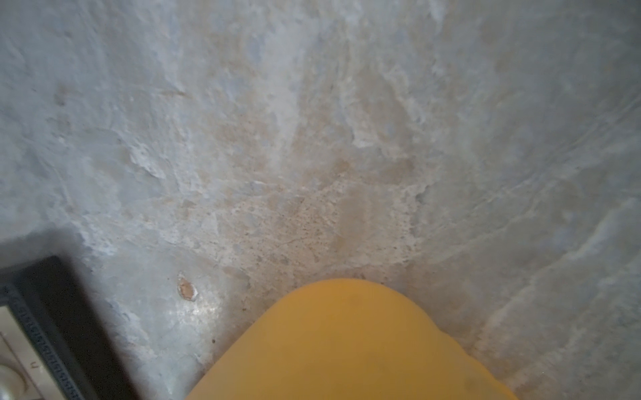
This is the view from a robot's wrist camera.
For this image, determine the depth of the spot at pixel [66, 44].
a: 30.7 centimetres
b: 15.5 centimetres
c: 7.8 centimetres

c: 7.8 centimetres

I want to know how far the spot at pixel [528, 97] is from the camera.
a: 12.7 centimetres
b: 7.4 centimetres

b: 7.4 centimetres

What's the camera's distance to the spot at pixel [128, 115]?
a: 8.2 centimetres
b: 3.9 centimetres

a: 8.2 centimetres

What distance is there between the spot at pixel [528, 97] and the spot at pixel [481, 102]?
a: 1.4 centimetres
b: 11.6 centimetres
c: 2.9 centimetres
d: 5.8 centimetres

a: 1.4 centimetres

Distance of the spot at pixel [481, 102] from camera < 4.3 centimetres?
a: No
b: Yes

a: No

For this image, determine the depth of the spot at pixel [359, 275].
a: 3.0 centimetres
b: 9.3 centimetres
c: 5.3 centimetres
d: 1.7 centimetres

b: 9.3 centimetres

Estimate, in the real 3D scene, the distance from the spot at pixel [87, 105] to the spot at pixel [66, 44].
a: 3.4 centimetres
b: 1.8 centimetres

b: 1.8 centimetres

